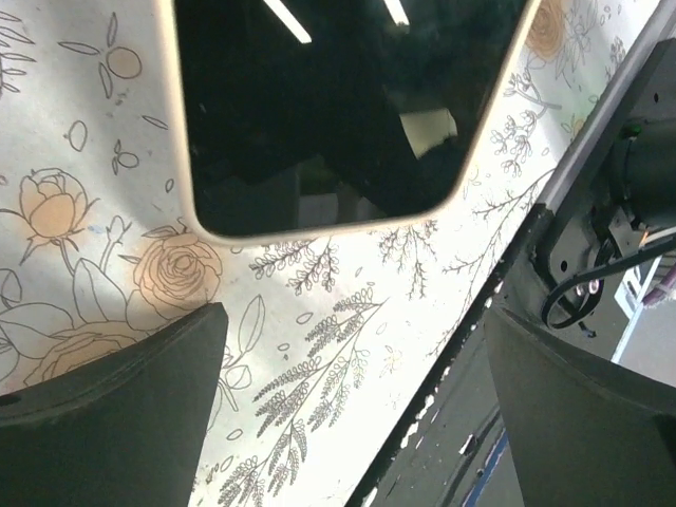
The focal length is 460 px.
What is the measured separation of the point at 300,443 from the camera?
0.574 ft

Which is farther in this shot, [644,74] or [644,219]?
[644,74]

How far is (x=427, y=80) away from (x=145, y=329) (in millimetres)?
111

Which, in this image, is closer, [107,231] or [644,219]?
[107,231]

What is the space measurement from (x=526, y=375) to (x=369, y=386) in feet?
0.292

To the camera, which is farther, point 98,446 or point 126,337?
point 126,337

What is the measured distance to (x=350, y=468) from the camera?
0.615ft

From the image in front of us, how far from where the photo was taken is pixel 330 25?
81mm

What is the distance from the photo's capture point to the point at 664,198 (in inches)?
9.30

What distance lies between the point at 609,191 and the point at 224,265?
0.733ft

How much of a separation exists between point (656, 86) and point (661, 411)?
0.970 feet

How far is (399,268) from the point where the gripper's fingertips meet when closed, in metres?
0.052

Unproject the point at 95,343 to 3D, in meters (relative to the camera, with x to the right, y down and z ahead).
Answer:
(-0.072, 0.027, 0.138)

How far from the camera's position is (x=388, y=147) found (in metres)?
0.103

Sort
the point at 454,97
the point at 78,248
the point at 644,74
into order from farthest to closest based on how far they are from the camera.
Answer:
1. the point at 644,74
2. the point at 78,248
3. the point at 454,97

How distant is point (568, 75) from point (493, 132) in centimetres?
7.3

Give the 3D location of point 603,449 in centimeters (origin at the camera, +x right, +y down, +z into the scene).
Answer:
(4.6, 3.4, 7.6)

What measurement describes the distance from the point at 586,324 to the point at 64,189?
0.264 m

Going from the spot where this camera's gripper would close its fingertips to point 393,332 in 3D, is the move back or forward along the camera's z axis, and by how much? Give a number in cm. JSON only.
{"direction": "forward", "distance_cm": 4.6}

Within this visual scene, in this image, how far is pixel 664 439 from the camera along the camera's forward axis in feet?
0.196

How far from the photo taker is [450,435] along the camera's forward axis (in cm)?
21.4

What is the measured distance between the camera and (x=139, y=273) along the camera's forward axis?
143 millimetres

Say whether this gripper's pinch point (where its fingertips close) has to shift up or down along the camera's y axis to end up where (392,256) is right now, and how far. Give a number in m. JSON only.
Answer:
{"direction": "up", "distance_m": 0.019}

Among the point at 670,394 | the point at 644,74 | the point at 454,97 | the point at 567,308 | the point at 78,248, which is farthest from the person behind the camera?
the point at 644,74

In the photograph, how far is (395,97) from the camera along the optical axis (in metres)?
0.095

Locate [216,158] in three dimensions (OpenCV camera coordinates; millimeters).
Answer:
(-24, -19, 93)

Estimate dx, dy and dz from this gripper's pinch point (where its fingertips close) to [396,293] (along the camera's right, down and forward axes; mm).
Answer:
(19, -3, 45)
